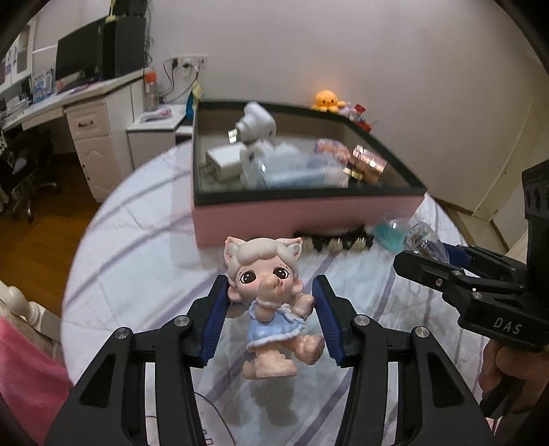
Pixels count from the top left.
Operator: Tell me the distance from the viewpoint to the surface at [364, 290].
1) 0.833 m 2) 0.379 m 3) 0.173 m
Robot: 3)
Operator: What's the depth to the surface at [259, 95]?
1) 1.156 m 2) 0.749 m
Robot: 1)
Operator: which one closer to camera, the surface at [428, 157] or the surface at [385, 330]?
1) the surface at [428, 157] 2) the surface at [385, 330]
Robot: 2)
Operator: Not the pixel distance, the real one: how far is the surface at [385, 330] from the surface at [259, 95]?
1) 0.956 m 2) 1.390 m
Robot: 2)
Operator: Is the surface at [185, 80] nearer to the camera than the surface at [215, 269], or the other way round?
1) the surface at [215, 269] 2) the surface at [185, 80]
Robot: 1)
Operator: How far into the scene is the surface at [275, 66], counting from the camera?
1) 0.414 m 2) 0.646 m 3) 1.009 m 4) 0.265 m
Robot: 3)
